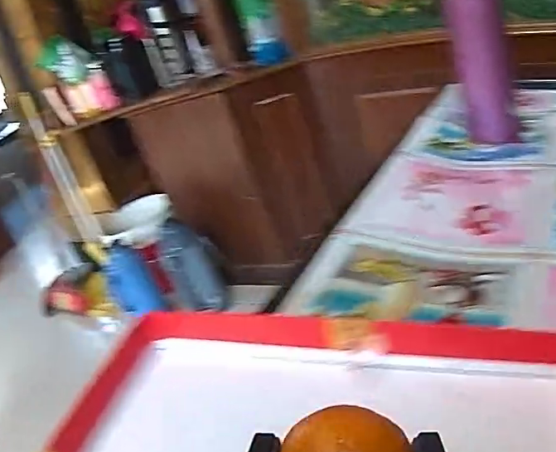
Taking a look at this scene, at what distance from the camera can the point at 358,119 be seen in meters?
1.475

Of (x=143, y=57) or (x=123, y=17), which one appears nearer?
(x=143, y=57)

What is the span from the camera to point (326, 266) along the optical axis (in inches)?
14.27

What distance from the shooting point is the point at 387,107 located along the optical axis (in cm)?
141.0

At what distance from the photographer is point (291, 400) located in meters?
0.258

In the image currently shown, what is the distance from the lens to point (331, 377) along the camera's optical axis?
0.871 ft

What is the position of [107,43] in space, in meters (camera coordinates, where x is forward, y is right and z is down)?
(1.535, -0.562, -0.610)

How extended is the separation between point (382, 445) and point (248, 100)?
57.04 inches

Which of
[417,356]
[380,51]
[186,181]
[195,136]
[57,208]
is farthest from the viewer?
[57,208]

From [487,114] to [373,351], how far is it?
0.335 metres

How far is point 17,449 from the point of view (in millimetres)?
1474

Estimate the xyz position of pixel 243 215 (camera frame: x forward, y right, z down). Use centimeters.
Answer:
(167.2, -11.4, -3.7)

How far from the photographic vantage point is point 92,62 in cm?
169.8

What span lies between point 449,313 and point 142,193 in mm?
2028

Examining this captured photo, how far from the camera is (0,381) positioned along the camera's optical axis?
1.884 metres

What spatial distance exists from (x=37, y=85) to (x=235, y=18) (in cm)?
88.3

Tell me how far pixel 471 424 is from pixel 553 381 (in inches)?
2.00

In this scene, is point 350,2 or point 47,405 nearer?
point 350,2

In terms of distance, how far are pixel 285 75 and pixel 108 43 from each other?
1.956ft

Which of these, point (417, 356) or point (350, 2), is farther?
point (350, 2)

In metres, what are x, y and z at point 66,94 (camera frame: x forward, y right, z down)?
(1.803, -0.811, -0.525)

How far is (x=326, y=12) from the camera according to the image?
1.419 meters

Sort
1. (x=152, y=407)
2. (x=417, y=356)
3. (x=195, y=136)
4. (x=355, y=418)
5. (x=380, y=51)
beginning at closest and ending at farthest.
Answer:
(x=355, y=418), (x=417, y=356), (x=152, y=407), (x=380, y=51), (x=195, y=136)
